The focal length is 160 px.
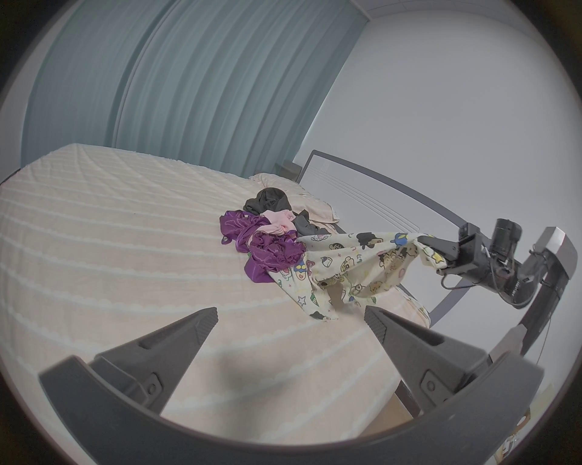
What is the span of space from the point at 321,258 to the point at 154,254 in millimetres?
397

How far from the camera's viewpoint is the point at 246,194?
85.8cm

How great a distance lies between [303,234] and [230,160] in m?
1.220

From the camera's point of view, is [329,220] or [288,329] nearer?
[288,329]

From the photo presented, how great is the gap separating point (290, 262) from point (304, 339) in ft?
0.658

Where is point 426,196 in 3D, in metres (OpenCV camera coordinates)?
(0.682, -0.181, 0.623)

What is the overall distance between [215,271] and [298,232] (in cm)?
30.7

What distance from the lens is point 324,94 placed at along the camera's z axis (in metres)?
1.312

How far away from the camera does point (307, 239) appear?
1.560 feet

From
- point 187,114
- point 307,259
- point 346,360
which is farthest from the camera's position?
point 187,114

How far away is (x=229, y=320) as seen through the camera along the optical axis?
257 millimetres

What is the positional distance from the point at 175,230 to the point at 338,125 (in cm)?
142.5

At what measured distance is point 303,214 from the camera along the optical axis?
0.770 meters

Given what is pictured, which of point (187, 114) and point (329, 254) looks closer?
point (329, 254)

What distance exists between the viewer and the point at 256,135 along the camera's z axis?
135.1 centimetres

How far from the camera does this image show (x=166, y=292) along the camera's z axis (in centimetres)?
23.6

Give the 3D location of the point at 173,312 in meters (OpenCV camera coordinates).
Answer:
(-0.200, 0.139, 0.214)

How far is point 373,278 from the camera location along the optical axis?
0.291m

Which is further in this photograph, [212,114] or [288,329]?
[212,114]

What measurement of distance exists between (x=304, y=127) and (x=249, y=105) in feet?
2.089

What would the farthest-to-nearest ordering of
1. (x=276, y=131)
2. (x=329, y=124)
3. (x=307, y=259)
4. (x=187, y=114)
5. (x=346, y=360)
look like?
1. (x=276, y=131)
2. (x=329, y=124)
3. (x=187, y=114)
4. (x=307, y=259)
5. (x=346, y=360)

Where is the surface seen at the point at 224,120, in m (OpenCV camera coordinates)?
(-0.564, -0.969, 1.115)

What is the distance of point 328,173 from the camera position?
3.874ft
